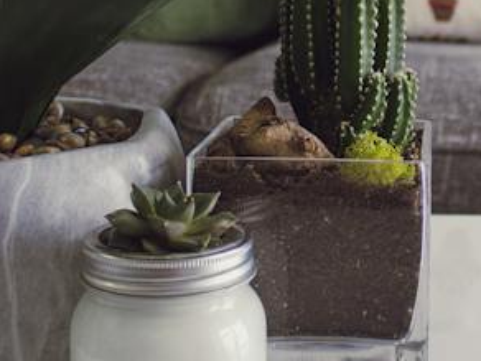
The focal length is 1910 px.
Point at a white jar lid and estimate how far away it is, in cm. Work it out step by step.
Pixel: (168, 267)
Opposite edges: (83, 271), (254, 264)
Span in the image = sqrt((254 - 83)^2 + (271 - 264)^2) = 171 px
Real span ≈ 7.2 cm
Distance from the camera = focal length * real span / span in the image = 1910 * 7.2 / 171 = 80.4 cm
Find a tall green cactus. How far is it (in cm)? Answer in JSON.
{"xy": [345, 27], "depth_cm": 94.0}
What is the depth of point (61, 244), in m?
0.844
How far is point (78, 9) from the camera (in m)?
0.841
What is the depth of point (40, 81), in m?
0.870
